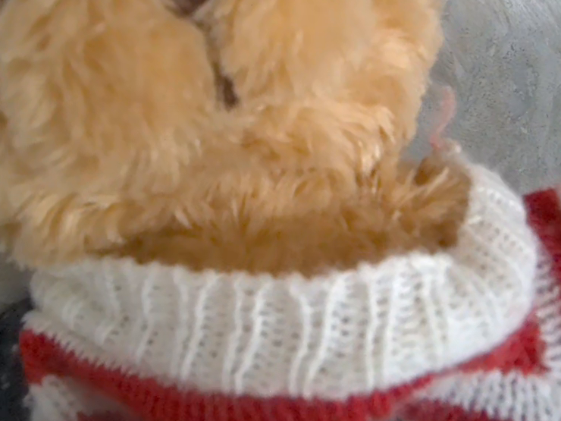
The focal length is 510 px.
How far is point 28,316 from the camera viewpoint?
0.105m

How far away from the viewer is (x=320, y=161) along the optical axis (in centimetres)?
9.3

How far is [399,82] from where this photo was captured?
0.097 metres

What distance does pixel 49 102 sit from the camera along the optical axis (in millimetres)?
91

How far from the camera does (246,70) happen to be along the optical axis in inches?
3.35

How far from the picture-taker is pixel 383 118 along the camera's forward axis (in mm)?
96

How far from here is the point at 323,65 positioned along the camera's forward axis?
3.44 inches

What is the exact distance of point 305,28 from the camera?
0.084 meters
